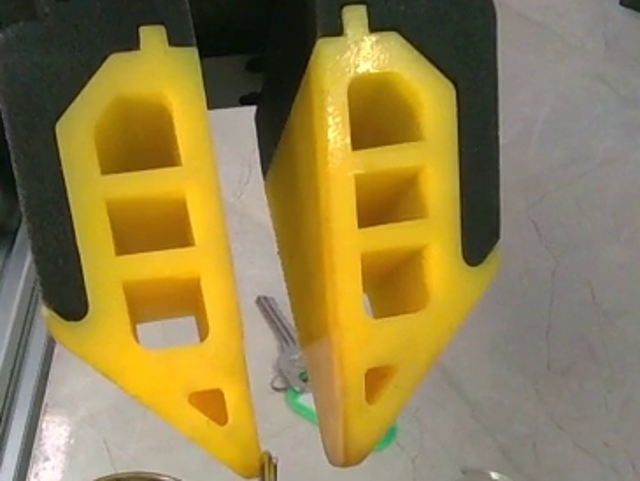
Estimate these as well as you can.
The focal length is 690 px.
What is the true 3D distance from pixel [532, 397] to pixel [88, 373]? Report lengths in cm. approximately 19.0 cm
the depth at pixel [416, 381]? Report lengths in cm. approximately 10.1 cm
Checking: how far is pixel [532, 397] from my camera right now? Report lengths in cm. approximately 29.7 cm
